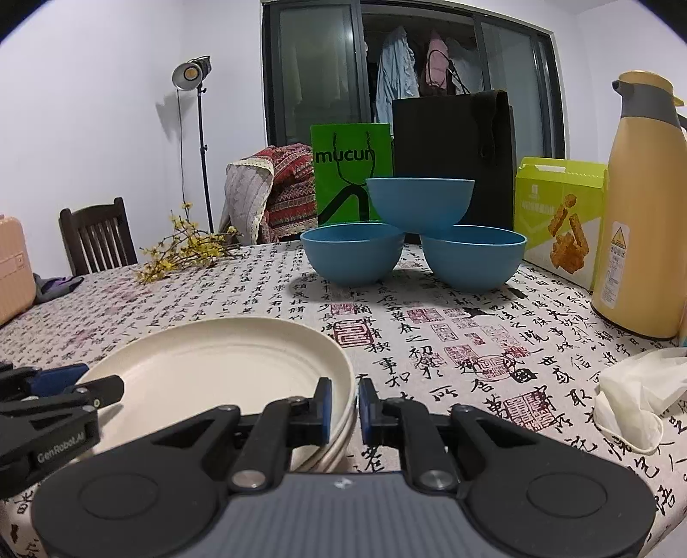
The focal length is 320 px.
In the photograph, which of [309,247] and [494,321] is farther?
[309,247]

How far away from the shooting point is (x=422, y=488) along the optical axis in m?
0.053

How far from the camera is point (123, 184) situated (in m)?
1.170

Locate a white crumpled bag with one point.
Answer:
[636,395]

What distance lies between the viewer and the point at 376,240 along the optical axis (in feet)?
1.271

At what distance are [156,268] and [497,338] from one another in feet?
2.055

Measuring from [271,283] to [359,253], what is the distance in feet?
0.554

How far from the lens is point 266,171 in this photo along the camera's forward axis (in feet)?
3.613

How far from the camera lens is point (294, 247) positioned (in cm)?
73.3

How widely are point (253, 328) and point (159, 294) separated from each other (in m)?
0.381

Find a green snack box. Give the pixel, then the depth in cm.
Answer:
(557, 214), 42.4 cm

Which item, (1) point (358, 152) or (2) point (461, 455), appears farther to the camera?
(1) point (358, 152)

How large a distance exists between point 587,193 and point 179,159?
2181mm

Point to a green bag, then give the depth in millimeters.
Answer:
(353,171), 643 millimeters

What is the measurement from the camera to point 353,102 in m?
1.885

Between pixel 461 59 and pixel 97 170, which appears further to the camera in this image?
pixel 461 59

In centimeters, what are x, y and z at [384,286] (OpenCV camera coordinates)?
(5.6, -3.1, 44.2)

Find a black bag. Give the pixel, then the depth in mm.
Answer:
(455,146), 556 mm

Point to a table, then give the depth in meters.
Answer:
[343, 302], 0.402 meters

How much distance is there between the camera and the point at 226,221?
51.55 inches

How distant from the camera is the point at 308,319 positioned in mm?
360

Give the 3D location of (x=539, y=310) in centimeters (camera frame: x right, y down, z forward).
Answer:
(23.5, 0.2, 33.6)

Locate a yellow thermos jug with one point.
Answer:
(640, 214)
